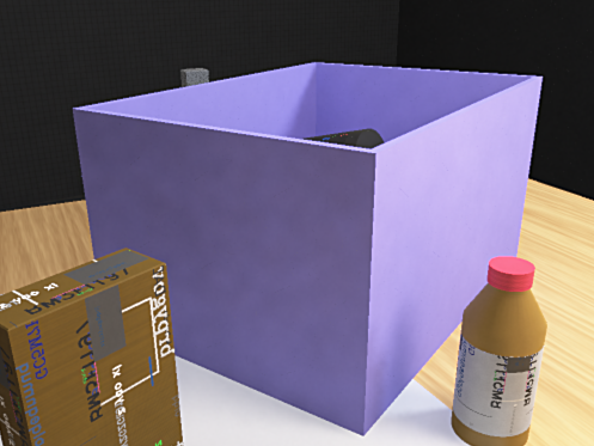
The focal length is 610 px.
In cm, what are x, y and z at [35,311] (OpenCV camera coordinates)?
(-12.8, 4.3, 29.7)

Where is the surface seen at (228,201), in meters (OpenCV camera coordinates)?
(-0.052, -0.016, 0.470)

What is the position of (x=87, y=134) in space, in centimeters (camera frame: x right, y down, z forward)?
(-18.6, -7.8, 54.2)

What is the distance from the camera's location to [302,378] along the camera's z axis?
48.3 centimetres

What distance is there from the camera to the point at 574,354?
572 millimetres

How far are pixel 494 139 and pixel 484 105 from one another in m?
0.055

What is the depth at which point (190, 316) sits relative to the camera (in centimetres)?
53.8

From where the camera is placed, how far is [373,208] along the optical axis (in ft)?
1.311

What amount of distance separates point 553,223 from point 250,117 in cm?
46.5

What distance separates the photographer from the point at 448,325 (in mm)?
591

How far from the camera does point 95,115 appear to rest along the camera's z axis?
529 millimetres

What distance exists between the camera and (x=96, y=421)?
1.097 ft

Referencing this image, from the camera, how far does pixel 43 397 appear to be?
304mm

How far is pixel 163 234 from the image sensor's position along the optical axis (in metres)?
0.526
